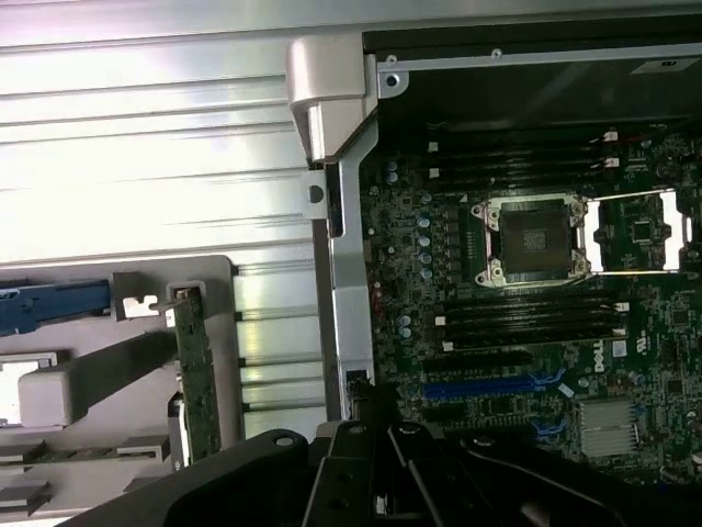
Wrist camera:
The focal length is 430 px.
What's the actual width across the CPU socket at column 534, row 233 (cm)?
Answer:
8.1 centimetres.
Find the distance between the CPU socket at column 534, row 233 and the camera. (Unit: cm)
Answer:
35.0 centimetres.
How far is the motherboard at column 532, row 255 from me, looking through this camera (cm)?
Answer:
35.1 centimetres.
